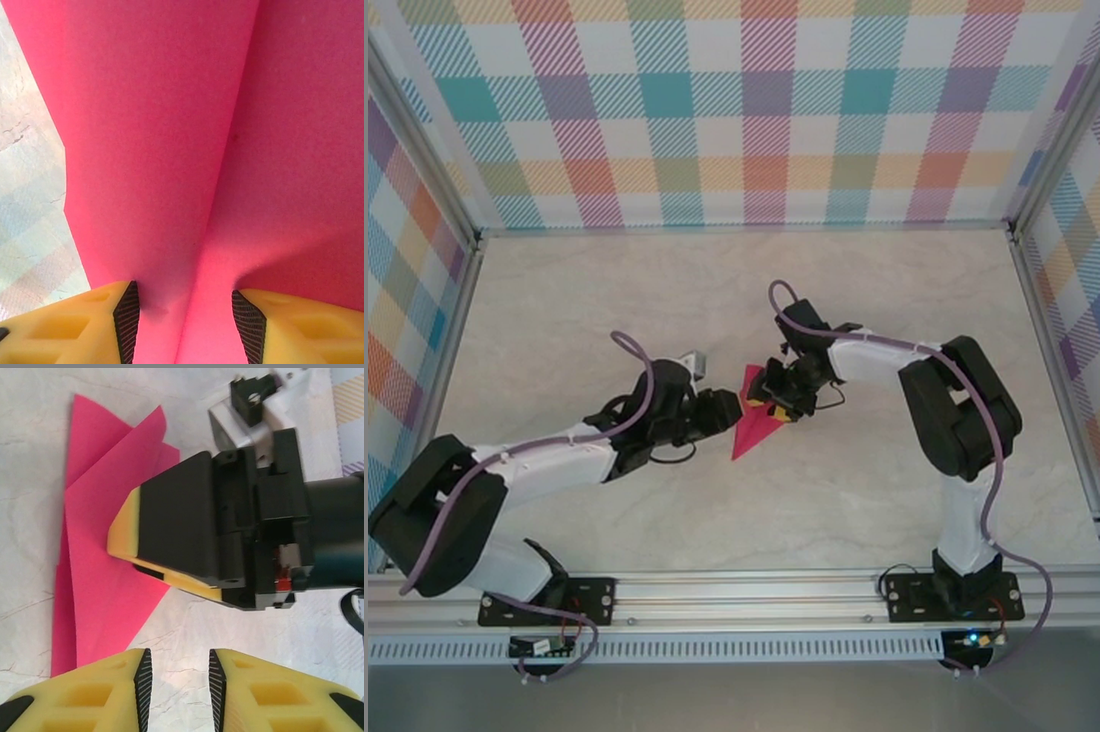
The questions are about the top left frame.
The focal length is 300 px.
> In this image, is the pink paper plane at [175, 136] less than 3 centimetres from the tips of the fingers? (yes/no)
No
